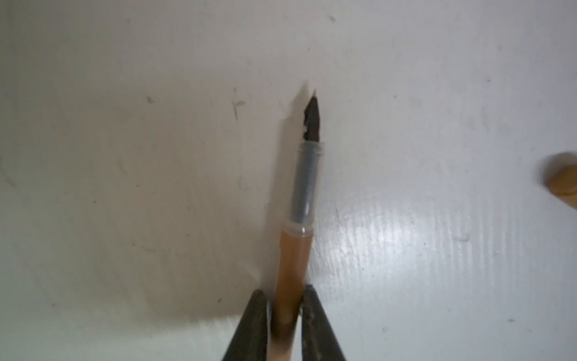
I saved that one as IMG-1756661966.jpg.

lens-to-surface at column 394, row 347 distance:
4in.
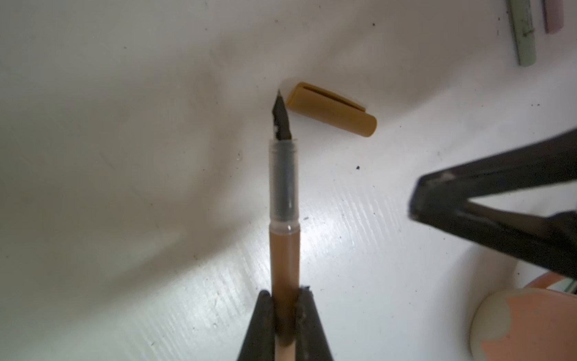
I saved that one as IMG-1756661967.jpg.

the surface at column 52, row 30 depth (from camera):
3in.
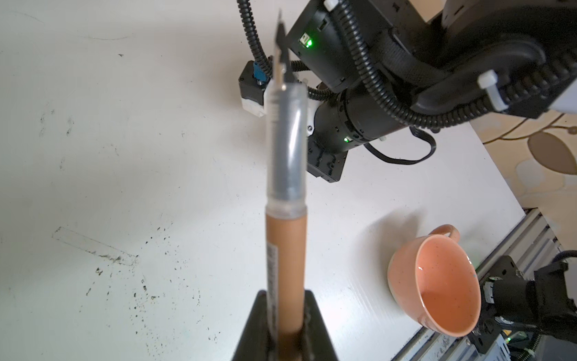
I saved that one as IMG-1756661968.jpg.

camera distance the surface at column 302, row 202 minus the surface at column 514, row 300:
-13in.
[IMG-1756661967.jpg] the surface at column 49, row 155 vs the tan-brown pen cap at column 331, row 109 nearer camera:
The surface at column 49, row 155.
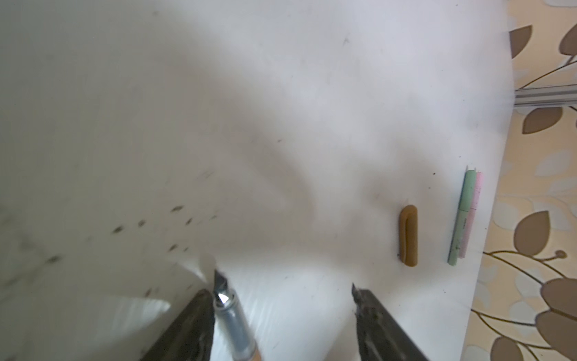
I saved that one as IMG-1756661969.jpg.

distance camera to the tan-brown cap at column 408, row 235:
9in.
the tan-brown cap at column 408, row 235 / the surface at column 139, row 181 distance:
9in.
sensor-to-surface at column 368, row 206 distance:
7in.
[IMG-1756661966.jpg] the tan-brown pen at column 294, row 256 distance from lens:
3in.
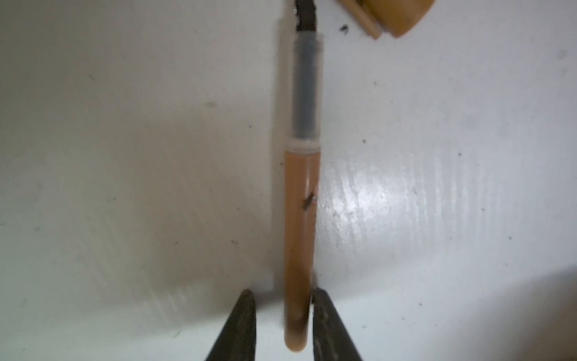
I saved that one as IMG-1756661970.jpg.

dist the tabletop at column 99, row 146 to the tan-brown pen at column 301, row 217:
3in.
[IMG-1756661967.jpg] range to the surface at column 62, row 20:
3in.
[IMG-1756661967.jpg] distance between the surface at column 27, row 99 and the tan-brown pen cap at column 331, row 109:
5in.
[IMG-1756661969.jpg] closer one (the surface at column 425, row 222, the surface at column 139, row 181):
The surface at column 139, row 181.
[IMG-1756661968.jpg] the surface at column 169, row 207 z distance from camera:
11in.
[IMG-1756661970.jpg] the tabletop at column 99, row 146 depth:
3in.
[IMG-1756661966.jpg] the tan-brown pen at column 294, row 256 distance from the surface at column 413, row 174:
2in.
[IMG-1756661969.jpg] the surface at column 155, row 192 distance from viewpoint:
3in.
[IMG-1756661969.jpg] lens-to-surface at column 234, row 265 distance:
4in.
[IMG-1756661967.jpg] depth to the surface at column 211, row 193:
5in.
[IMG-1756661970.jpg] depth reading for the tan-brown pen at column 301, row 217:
3in.
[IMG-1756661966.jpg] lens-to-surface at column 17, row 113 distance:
3in.
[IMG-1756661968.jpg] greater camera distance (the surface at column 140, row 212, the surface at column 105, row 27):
The surface at column 105, row 27.
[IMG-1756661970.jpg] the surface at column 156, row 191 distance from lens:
3in.
